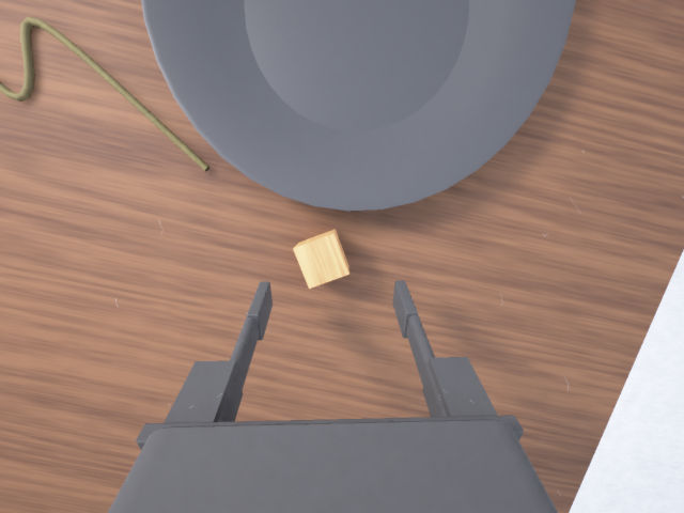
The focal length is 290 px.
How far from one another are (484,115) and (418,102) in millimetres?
41

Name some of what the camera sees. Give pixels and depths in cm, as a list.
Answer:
- cube (322, 259): 18.3 cm
- plate (357, 88): 18.7 cm

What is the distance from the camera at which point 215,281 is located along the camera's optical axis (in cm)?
21.4

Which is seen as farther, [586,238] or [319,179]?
[586,238]

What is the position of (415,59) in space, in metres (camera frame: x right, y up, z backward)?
(0.046, 0.123, -0.184)

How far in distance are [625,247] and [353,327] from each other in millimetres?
204

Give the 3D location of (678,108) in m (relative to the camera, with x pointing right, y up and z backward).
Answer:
(0.221, 0.097, -0.194)

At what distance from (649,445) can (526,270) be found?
1.876 meters

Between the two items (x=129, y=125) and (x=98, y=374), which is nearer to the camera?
(x=129, y=125)

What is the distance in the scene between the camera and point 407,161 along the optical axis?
18.6 centimetres

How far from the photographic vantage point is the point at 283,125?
0.187 meters

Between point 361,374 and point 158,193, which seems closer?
point 158,193

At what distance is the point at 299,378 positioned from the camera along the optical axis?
228 mm

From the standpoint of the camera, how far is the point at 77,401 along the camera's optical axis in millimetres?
231

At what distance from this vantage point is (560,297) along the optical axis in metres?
0.217

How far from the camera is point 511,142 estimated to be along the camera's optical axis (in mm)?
197

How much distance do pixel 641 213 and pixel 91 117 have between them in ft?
1.246

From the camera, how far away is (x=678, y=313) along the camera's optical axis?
3.983 feet
